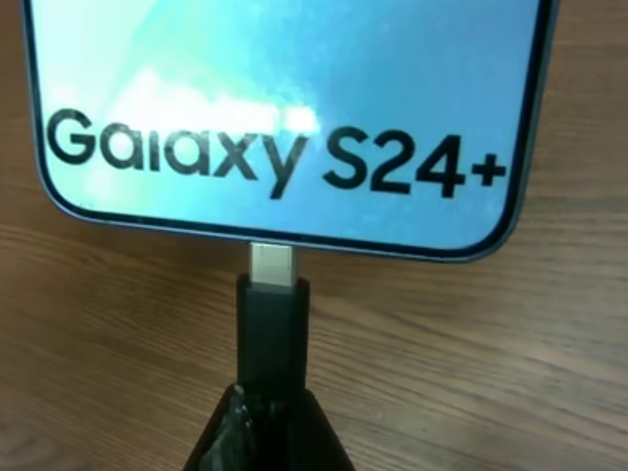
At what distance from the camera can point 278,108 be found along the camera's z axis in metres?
0.07

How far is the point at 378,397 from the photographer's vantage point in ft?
1.12

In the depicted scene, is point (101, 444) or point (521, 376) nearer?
point (521, 376)

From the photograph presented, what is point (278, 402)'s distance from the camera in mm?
84

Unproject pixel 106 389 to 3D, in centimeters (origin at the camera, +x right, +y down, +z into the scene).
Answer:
(-16.3, 12.1, 40.3)

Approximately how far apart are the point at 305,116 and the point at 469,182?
0.077 feet

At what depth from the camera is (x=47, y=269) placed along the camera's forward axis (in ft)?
1.51

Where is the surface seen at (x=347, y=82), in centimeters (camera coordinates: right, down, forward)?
(0.4, -2.0, 6.8)

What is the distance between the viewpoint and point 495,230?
7.2cm

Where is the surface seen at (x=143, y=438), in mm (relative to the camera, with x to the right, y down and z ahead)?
(-126, 149, 381)

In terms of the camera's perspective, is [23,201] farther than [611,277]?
Yes

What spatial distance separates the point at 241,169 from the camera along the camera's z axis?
0.07 metres

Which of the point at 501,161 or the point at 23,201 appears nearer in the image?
the point at 501,161

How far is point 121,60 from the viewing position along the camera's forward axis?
0.07 meters

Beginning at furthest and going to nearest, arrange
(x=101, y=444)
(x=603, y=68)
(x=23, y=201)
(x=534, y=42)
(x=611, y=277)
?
1. (x=23, y=201)
2. (x=101, y=444)
3. (x=603, y=68)
4. (x=611, y=277)
5. (x=534, y=42)

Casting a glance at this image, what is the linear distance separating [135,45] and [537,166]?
33.6 cm

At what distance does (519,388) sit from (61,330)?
1.170ft

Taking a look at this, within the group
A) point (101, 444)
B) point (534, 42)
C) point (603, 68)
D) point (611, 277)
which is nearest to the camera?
point (534, 42)

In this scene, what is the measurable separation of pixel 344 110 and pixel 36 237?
0.49 meters

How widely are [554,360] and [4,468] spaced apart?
0.42 meters

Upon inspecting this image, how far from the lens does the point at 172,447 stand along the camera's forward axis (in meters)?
0.37

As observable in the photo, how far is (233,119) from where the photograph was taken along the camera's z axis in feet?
0.23
